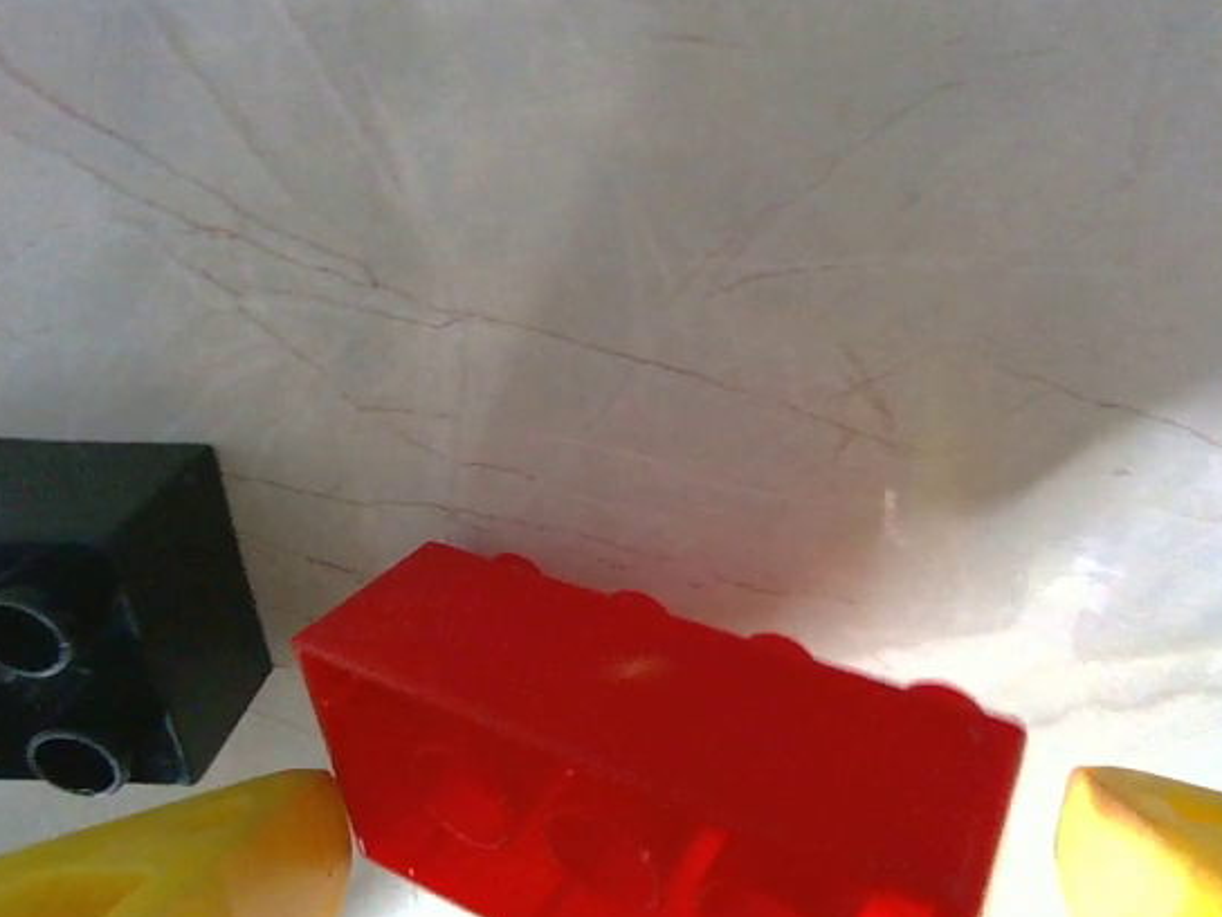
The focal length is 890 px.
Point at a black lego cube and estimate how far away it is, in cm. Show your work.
Position in the image: (129, 659)
Edges: (129, 443), (129, 781)
Size in the image = 781 - 443 = 338 px
Real size ≈ 3.5 cm
Distance from the camera = focal length · real size / size in the image = 890 · 3.5 / 338 = 9.2 cm
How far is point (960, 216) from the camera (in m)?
0.08
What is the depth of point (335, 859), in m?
0.09
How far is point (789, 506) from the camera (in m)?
0.10
